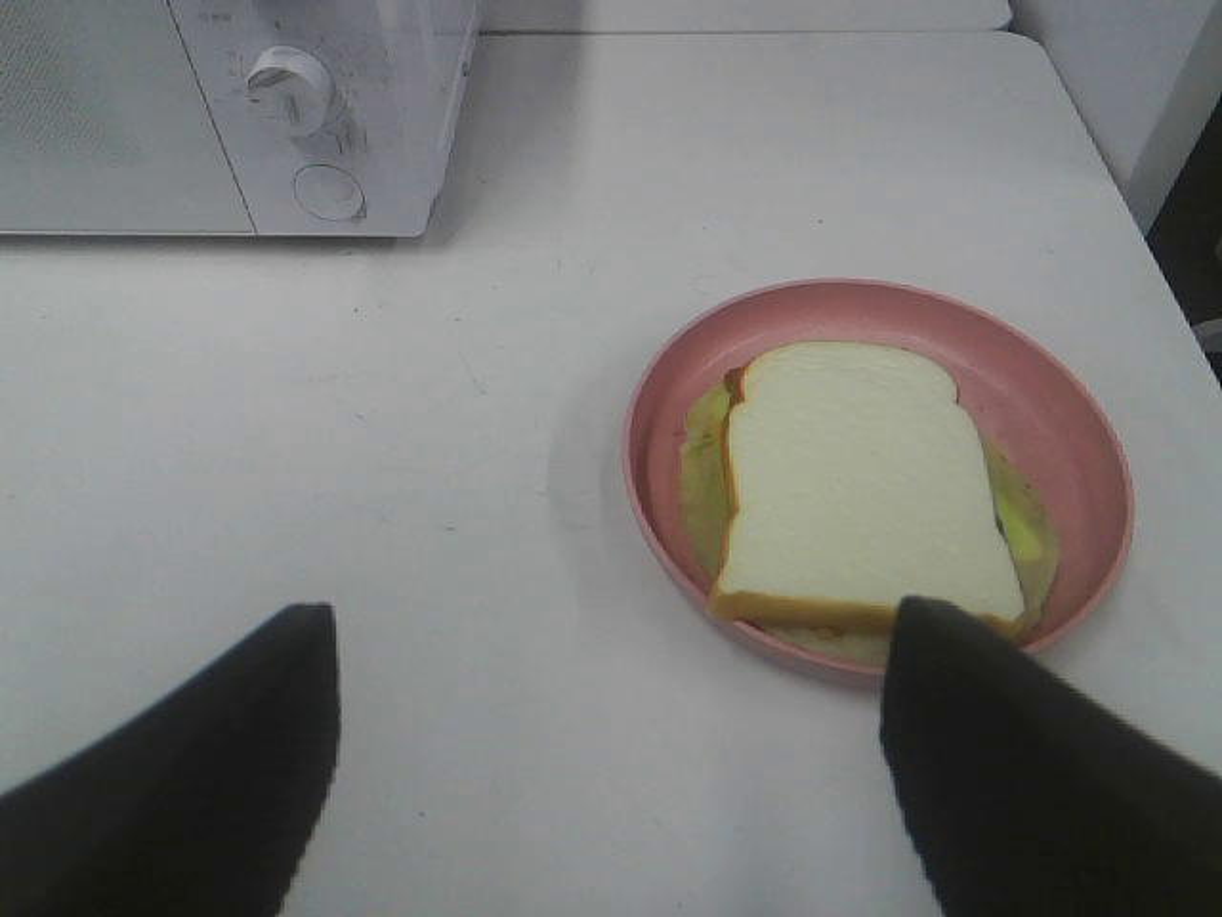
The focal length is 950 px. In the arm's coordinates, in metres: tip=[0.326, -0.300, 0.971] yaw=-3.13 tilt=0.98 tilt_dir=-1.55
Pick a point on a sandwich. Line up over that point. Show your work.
Sandwich: at (860, 486)
Where the gripper would land: below the picture
Error right in the picture ~ 0.098 m
Error up in the picture ~ 0.146 m
Picture right, in the arm's axes = (cos(yaw), sin(yaw)) = (cos(-3.13), sin(-3.13)) = (-1.000, -0.012)
Picture up, in the arm's axes = (-sin(yaw), cos(yaw)) = (0.012, -1.000)
Move = error right * picture right + error up * picture up = 0.098 * (-1.000, -0.012) + 0.146 * (0.012, -1.000) = (-0.096, -0.147) m
Target = tip + move = (0.326, -0.300) + (-0.096, -0.147) = (0.230, -0.447) m
Length of the move = sqrt((-0.096)**2 + (-0.147)**2) = 0.176 m
Lined up already (within 0.02 m)? 0.176 >= 0.02, so no
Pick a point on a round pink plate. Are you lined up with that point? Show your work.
Round pink plate: at (1079, 409)
Where the gripper would land: below the picture
Error right in the picture ~ 0.206 m
Error up in the picture ~ 0.199 m
Picture right, in the arm's axes = (cos(yaw), sin(yaw)) = (cos(-3.13), sin(-3.13)) = (-1.000, -0.012)
Picture up, in the arm's axes = (-sin(yaw), cos(yaw)) = (0.012, -1.000)
Move = error right * picture right + error up * picture up = 0.206 * (-1.000, -0.012) + 0.199 * (0.012, -1.000) = (-0.204, -0.201) m
Target = tip + move = (0.326, -0.300) + (-0.204, -0.201) = (0.122, -0.501) m
Length of the move = sqrt((-0.204)**2 + (-0.201)**2) = 0.286 m
Lined up (within 0.02 m)? 0.286 >= 0.02, so no
